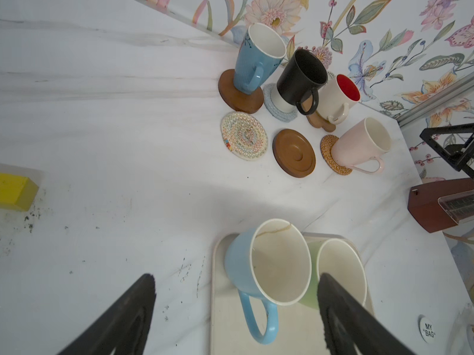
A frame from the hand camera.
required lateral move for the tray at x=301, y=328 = Right.
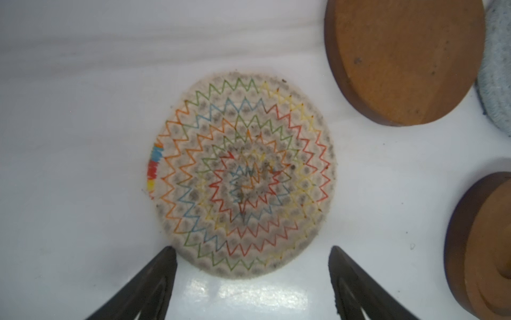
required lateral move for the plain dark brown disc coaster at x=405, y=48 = Right.
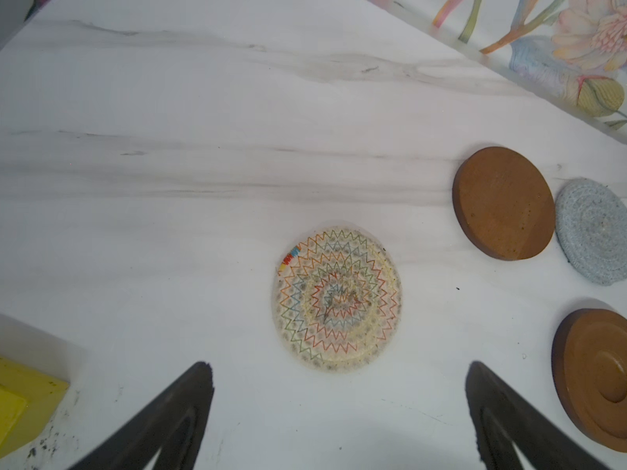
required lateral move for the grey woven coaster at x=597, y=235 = Right.
